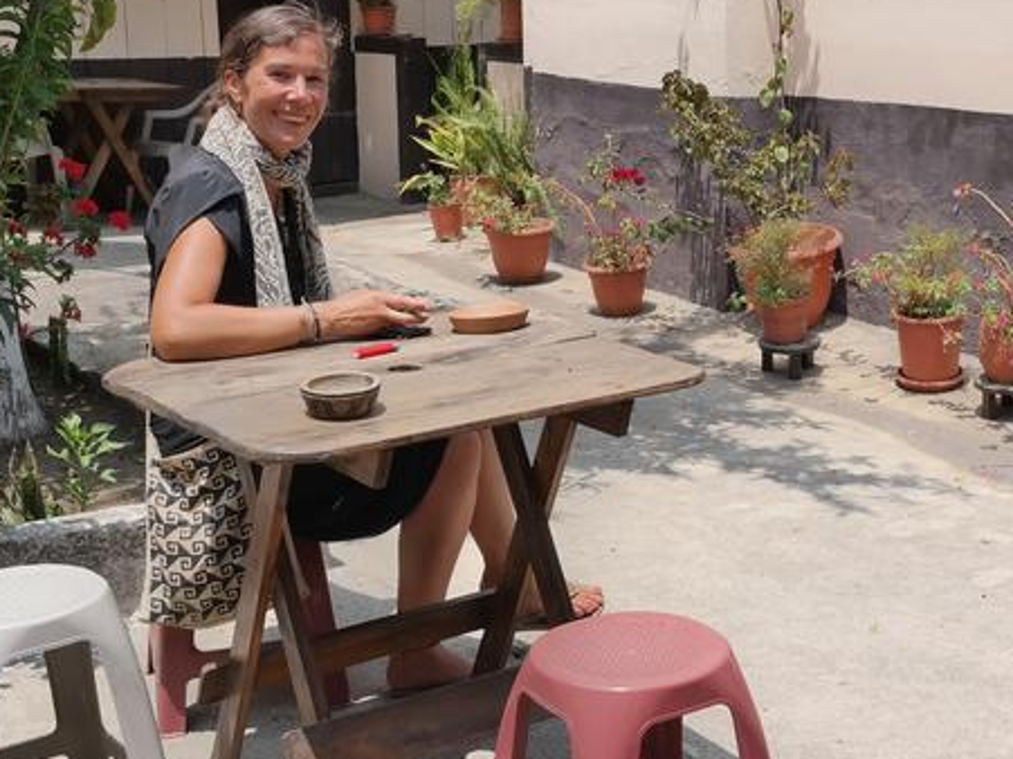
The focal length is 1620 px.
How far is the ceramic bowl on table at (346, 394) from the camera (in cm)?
284.8
